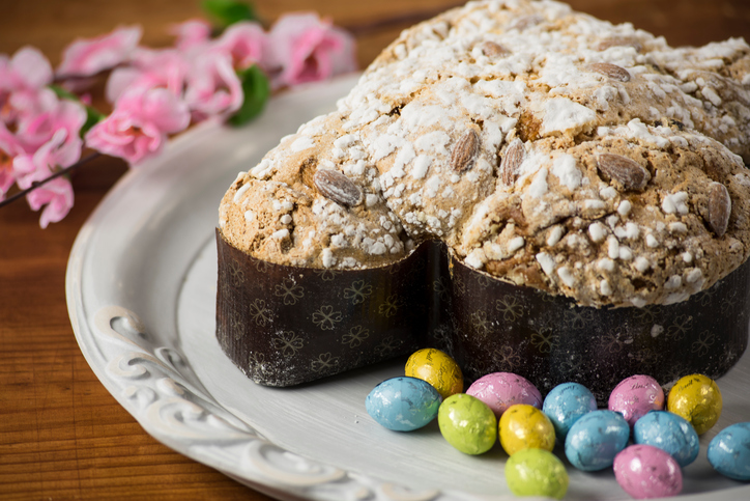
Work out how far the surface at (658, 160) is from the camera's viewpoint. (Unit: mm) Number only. 469
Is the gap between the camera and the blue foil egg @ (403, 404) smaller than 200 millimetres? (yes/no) no
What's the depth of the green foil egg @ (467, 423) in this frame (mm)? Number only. 447
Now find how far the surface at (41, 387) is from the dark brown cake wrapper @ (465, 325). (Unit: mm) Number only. 182
